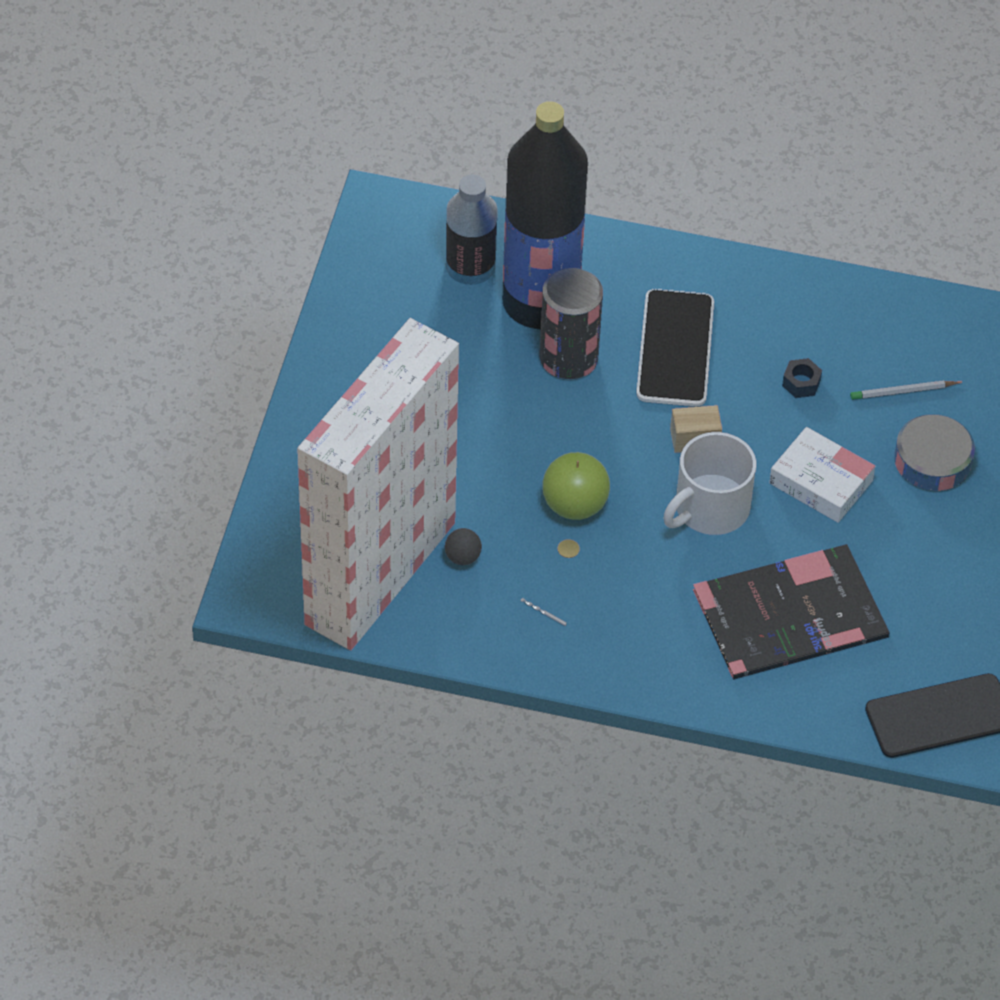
- Please estimate how far the pencil at [901, 389] lies from the bottle at [542, 212]. Use a full sentence.
- The bottle at [542, 212] lies at a distance from the pencil at [901, 389] of about 46 centimetres.
- what depth is the block at [693, 424] at
Use a full sentence.
- Looking through the camera, the block at [693, 424] is about 377 centimetres away.
- Between the surface at [138, 840] and the bottle at [542, 212], what's closest to the camera? Use a full sentence.
- The surface at [138, 840] and the bottle at [542, 212] differ in depth, and the closer of them is the bottle at [542, 212].
- What distance is the surface at [549, 31] from the camera at? Use a full sentence.
- Looking through the camera, the surface at [549, 31] is about 524 centimetres away.
- Which is farther from the spot the photo was taken from, the pencil at [901, 389] or the surface at [492, 165]? Use a full sentence.
- In this photo, of the pencil at [901, 389] and the surface at [492, 165], the more distant one is the surface at [492, 165].
